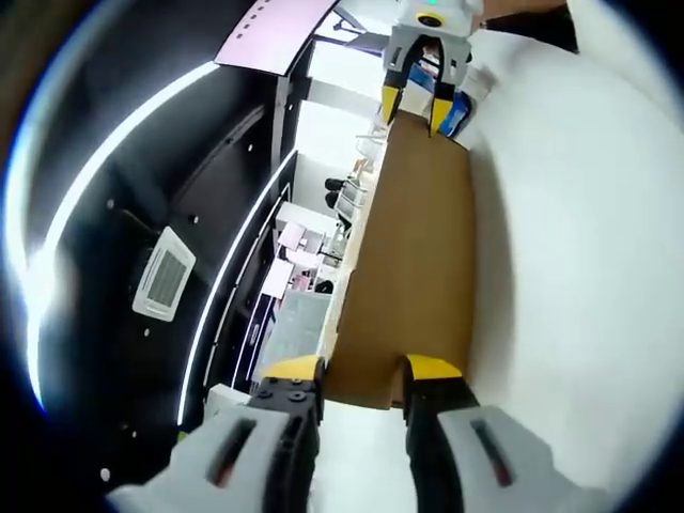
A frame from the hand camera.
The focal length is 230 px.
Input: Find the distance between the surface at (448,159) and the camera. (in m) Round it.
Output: Around 0.22 m.
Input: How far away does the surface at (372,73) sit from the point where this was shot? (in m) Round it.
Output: It's 3.25 m away.
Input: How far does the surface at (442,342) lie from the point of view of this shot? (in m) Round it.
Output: I'd say 0.14 m.
